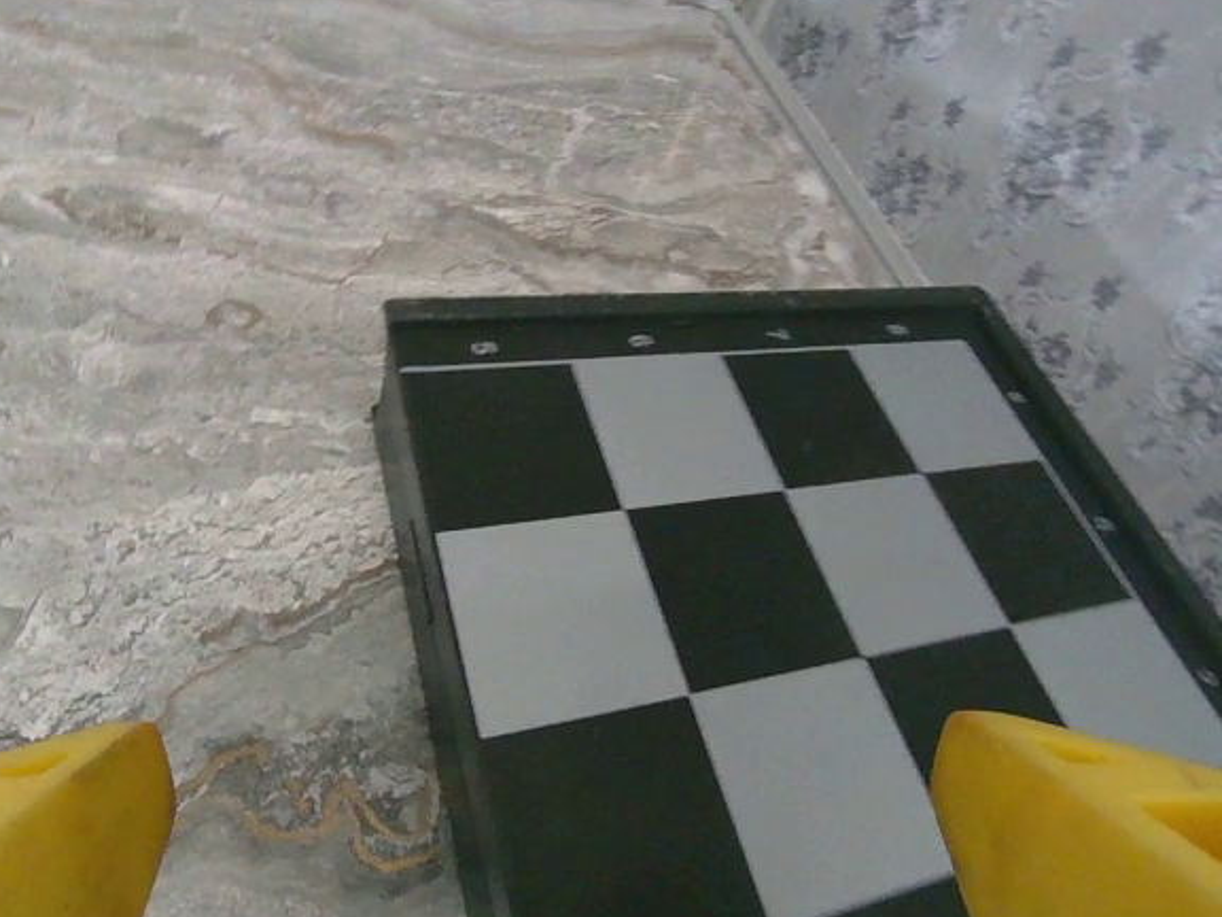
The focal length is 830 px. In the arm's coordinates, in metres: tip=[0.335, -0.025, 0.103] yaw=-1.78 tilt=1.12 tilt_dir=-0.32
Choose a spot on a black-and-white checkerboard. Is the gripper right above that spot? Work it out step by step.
Black-and-white checkerboard: at (779, 574)
Going straight down, the gripper lands at: (488, 854)
Gap right in the image ≈ 0.060 m
Gap up in the image ≈ 0.056 m
Image right, in the arm's axes = (cos(yaw), sin(yaw)) = (cos(-1.78), sin(-1.78)) = (-0.208, -0.978)
Image up, in the arm's axes = (-sin(yaw), cos(yaw)) = (0.978, -0.208)
Move = gap right × image right + gap up × image up = 0.060 × (-0.208, -0.978) + 0.056 × (0.978, -0.208) = (0.042, -0.070) m
Target = tip + move = (0.335, -0.025) + (0.042, -0.070) = (0.377, -0.095) m
Distance to move = √(0.042² + (-0.070)²) = 0.082 m
Lined up (within 0.02 m)? 0.082 ≥ 0.02, so no
